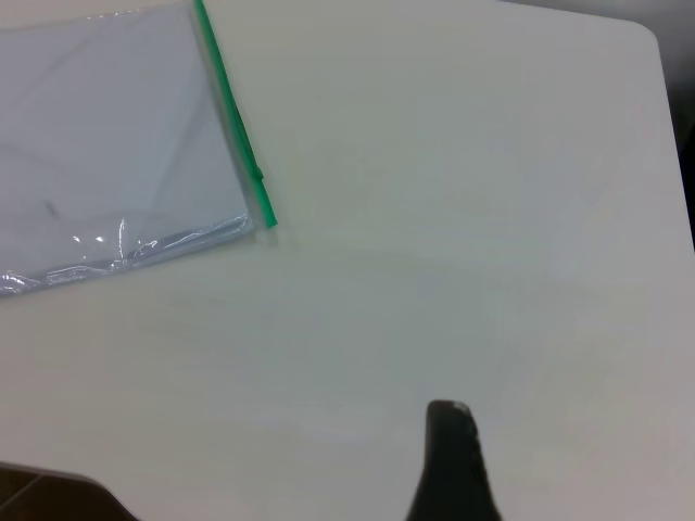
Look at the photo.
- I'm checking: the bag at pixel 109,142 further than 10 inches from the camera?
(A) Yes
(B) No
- A
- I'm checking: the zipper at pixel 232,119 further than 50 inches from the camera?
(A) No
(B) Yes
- A
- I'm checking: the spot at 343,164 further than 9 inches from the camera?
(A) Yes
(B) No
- A
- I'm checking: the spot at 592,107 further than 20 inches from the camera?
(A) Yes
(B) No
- A
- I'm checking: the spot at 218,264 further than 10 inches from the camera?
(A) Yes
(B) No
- A
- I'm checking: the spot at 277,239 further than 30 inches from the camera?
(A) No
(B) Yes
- A
